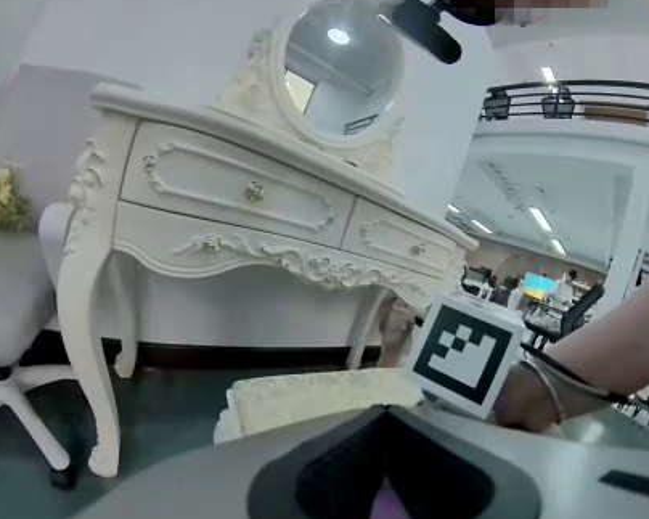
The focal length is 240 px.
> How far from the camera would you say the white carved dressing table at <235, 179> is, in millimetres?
around 369 millimeters
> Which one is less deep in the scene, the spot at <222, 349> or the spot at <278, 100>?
the spot at <278, 100>
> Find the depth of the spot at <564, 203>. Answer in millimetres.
around 2791 millimeters
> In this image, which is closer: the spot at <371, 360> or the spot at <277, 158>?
the spot at <277, 158>
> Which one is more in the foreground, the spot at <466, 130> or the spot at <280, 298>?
the spot at <280, 298>
